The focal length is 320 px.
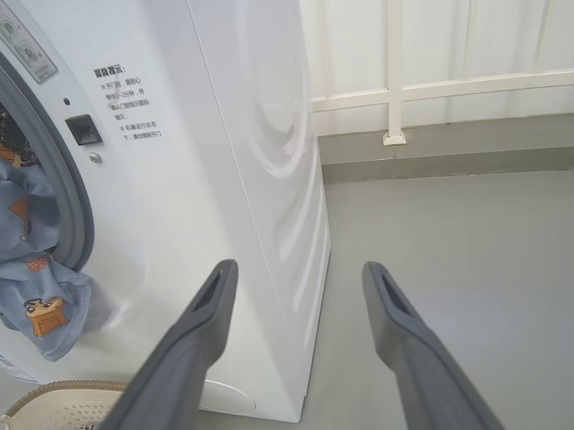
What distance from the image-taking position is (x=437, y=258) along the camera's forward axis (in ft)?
2.20

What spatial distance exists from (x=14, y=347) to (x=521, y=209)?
1.04 metres

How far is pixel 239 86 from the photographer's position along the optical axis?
0.26 metres

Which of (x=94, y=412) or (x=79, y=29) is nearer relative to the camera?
(x=79, y=29)

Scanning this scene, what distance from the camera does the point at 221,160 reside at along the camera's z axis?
0.769 feet

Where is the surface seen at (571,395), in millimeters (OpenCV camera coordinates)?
(385, 245, 407)

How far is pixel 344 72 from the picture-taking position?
3.058ft

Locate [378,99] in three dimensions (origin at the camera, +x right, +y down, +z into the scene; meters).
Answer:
(0.262, -0.331, 0.909)

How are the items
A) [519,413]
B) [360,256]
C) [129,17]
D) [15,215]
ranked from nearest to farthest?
[129,17] → [15,215] → [519,413] → [360,256]

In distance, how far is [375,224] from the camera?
805 millimetres

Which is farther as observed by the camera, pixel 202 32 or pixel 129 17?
pixel 202 32

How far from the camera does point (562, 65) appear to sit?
0.81m

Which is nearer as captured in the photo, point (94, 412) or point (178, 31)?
point (178, 31)

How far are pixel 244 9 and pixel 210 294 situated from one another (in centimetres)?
27.3

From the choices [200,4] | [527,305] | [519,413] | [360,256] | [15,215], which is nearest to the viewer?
[200,4]

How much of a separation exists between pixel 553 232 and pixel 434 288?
1.027 feet

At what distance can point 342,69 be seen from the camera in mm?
930

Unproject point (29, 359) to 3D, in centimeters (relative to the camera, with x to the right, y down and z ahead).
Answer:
(-41.5, 23.4, 49.6)

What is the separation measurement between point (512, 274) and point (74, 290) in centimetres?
71.1

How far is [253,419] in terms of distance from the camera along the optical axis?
462 mm

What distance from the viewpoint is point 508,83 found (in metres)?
0.83

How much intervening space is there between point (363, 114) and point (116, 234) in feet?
2.92

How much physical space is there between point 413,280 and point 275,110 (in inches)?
17.97
